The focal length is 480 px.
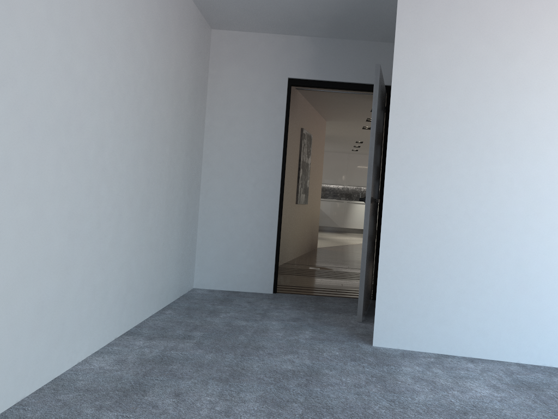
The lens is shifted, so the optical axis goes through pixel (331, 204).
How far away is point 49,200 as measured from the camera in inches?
83.5

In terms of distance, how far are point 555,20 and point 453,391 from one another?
7.60ft

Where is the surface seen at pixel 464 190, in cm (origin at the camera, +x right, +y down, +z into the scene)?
(85, -9, 308)

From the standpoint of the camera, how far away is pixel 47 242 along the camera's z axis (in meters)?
2.13

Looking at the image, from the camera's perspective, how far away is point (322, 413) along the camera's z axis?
2105 millimetres

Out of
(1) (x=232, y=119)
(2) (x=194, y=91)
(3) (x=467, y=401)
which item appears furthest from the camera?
(1) (x=232, y=119)

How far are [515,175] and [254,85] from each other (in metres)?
2.66

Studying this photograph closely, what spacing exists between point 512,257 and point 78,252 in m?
2.50

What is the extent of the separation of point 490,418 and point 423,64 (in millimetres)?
2110

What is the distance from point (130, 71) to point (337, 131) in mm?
8013

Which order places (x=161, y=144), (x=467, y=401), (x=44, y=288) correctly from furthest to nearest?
(x=161, y=144)
(x=467, y=401)
(x=44, y=288)

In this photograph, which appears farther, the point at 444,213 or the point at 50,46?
the point at 444,213

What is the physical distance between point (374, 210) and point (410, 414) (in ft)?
7.29

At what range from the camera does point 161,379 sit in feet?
7.68

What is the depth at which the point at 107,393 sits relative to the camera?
2148mm

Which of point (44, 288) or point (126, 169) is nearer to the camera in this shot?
point (44, 288)

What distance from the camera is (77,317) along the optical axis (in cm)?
244

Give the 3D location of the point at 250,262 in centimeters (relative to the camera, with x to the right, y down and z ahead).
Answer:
(-78, 56, 463)

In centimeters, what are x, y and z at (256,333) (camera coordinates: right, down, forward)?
(-51, 87, 325)

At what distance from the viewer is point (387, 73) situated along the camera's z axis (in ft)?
15.2

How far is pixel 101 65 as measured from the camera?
250 centimetres

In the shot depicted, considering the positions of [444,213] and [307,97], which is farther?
[307,97]

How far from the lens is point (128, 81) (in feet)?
9.32
